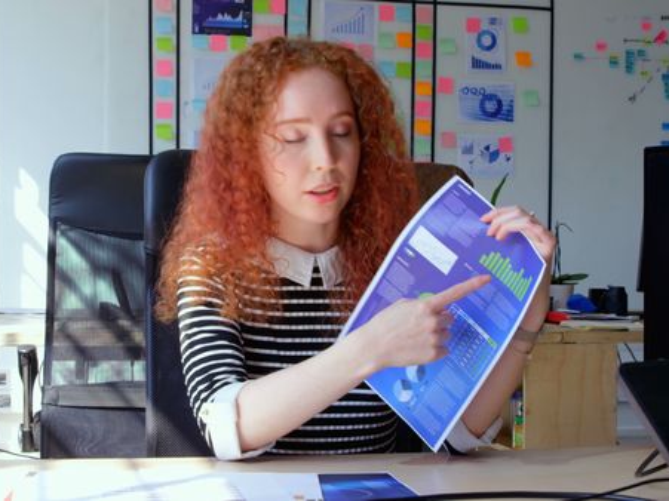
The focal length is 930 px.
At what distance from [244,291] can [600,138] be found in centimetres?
339

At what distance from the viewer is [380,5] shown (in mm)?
4111

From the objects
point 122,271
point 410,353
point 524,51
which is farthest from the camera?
point 524,51

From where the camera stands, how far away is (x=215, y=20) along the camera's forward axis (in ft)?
13.0

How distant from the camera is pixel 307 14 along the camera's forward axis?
4.06 m

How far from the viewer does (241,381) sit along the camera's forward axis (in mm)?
1116

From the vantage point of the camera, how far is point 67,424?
2.38 metres

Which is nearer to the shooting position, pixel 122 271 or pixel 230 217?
pixel 230 217

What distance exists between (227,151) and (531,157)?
3.11 metres

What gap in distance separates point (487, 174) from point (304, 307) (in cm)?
302

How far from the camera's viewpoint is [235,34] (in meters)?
3.99

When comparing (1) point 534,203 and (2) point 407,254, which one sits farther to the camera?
(1) point 534,203

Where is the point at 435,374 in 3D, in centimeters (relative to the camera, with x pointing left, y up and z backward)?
(-11, -14, -106)

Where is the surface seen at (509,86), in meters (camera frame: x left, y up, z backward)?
(-0.79, 0.74, -4.21)

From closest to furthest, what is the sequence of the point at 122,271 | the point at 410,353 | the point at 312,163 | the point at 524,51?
the point at 410,353 < the point at 312,163 < the point at 122,271 < the point at 524,51

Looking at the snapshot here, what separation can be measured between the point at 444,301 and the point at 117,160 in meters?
1.51

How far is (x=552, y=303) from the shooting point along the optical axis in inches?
116

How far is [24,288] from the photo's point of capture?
3.77 metres

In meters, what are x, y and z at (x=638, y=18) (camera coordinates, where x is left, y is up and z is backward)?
(-1.39, 1.06, -4.31)

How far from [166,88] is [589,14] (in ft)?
6.38

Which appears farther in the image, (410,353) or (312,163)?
(312,163)

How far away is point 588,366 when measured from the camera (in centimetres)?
249

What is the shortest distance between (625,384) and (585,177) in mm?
3562
